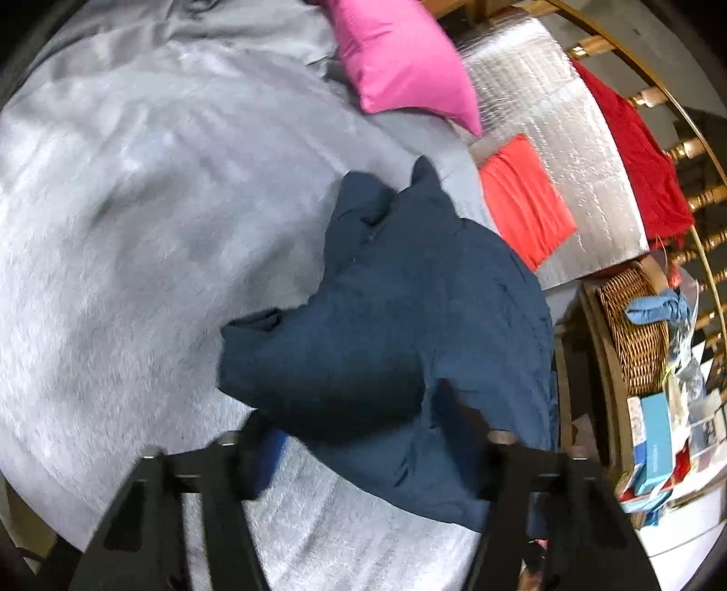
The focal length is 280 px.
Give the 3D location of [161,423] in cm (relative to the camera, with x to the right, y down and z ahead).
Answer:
(-9.4, 5.2, 9.7)

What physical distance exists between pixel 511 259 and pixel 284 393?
28.9 centimetres

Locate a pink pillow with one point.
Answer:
(400, 58)

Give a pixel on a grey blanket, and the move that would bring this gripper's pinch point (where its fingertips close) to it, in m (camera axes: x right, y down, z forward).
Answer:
(136, 227), offset (-0.122, -0.080, -0.023)

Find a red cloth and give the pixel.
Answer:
(644, 149)

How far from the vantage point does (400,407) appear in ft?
0.356

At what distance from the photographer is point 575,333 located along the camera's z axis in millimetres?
1012

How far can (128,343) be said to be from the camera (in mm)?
96

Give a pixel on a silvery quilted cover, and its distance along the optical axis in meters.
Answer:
(568, 135), 0.608 meters

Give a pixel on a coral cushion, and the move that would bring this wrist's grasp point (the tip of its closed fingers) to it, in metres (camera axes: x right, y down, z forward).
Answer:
(523,200), offset (0.503, -0.386, 0.591)

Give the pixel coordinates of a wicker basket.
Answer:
(636, 328)

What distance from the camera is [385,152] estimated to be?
1.128 feet

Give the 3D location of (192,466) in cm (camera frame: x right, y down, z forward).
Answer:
(-5.0, 4.5, 6.1)

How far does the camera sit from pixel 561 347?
1.030 metres

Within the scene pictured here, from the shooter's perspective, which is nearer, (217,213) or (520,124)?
(217,213)

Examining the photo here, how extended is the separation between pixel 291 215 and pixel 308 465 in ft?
0.540

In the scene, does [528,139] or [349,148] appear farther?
[528,139]

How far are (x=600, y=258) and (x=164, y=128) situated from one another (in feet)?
4.166

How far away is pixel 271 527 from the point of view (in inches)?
4.35

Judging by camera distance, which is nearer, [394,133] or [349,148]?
[349,148]

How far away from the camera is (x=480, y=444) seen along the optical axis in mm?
74

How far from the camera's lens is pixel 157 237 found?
116 millimetres

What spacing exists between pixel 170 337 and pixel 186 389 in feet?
0.087
